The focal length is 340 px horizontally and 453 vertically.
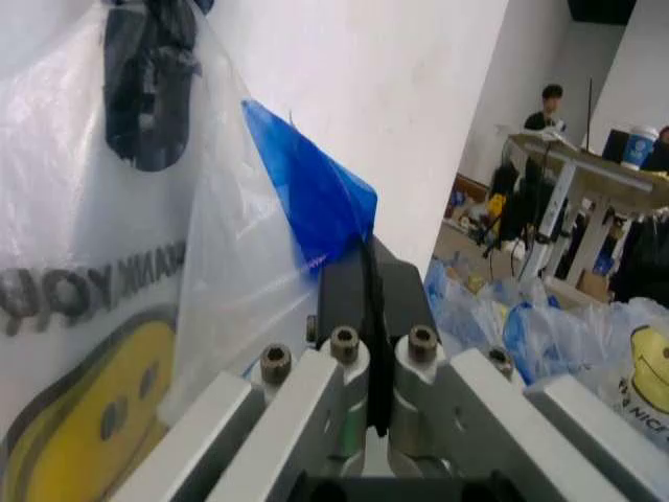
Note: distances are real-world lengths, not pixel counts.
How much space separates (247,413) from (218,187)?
0.199m

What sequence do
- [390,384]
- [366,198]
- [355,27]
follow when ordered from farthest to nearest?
1. [355,27]
2. [366,198]
3. [390,384]

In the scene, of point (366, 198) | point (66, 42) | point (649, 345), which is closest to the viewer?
point (366, 198)

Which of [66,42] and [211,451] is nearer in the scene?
[211,451]

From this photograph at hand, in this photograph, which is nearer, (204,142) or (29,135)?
(29,135)

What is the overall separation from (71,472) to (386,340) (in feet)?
0.615

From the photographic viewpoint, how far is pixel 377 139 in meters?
0.403

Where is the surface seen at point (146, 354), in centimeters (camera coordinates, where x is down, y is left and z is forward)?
(5.0, 12.5, 22.6)

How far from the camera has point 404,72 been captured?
399mm

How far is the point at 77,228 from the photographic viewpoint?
0.548ft

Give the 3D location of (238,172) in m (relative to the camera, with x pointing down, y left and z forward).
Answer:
(-0.047, 0.072, 0.257)

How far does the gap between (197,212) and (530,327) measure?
807 millimetres

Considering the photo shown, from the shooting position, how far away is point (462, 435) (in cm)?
7.0

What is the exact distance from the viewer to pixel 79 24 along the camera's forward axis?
0.584 feet

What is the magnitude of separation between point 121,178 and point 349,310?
15.5 cm

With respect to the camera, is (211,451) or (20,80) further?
(20,80)

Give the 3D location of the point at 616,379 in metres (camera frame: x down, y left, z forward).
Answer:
(0.185, -0.563, 0.672)

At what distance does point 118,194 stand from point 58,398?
8.3 cm

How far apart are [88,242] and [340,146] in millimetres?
245

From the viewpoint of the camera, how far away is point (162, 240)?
0.227 metres

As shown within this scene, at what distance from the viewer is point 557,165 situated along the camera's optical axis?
5.169 ft

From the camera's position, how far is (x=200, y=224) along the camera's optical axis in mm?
247

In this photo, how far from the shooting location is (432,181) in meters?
0.533
